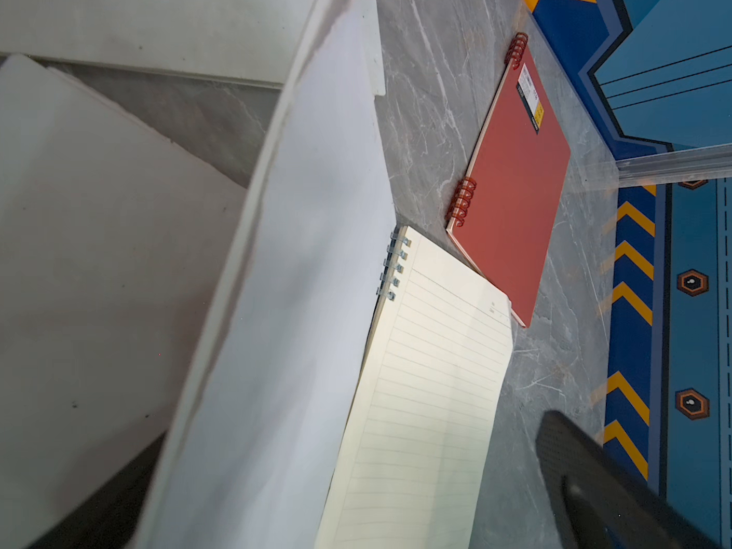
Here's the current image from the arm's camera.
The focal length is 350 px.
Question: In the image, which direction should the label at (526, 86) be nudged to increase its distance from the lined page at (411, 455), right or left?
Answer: Right

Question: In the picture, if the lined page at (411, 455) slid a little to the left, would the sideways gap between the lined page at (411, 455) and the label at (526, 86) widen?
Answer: Yes

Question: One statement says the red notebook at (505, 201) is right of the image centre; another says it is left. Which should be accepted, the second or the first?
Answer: The first

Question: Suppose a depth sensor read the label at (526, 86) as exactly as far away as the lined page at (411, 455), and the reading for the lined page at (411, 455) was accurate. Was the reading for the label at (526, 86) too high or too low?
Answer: Too low

